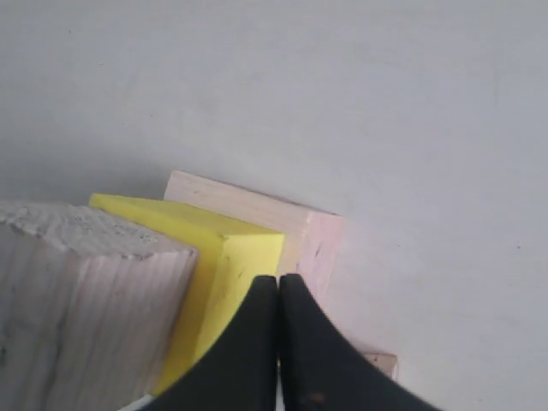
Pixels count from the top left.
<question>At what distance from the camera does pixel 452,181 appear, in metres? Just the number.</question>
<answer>0.24</answer>
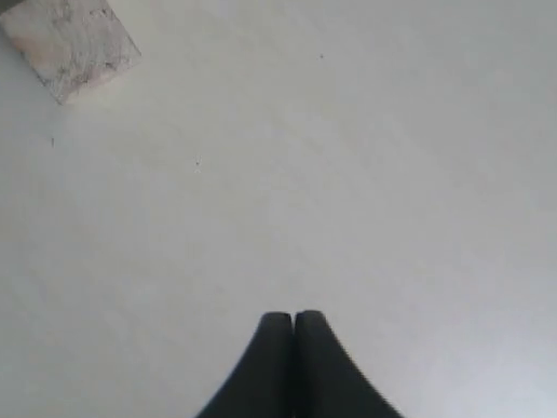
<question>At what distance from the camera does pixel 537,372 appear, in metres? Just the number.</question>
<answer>0.34</answer>
